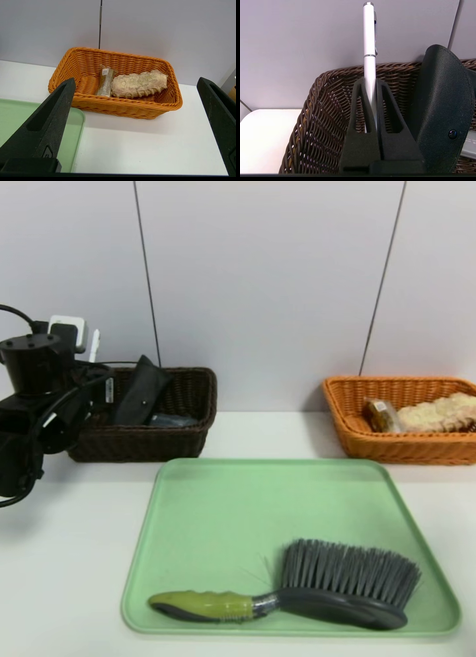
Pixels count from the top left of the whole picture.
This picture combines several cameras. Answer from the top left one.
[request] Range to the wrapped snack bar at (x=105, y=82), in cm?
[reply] 41.5 cm
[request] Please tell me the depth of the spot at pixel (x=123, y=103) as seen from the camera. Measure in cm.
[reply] 32.6 cm
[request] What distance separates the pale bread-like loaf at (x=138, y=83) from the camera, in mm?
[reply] 414 mm
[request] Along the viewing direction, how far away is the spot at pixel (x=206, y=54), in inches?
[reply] 18.1 in
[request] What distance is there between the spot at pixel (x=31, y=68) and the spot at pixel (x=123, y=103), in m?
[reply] 0.351 m
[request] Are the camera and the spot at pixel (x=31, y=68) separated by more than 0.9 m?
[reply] no
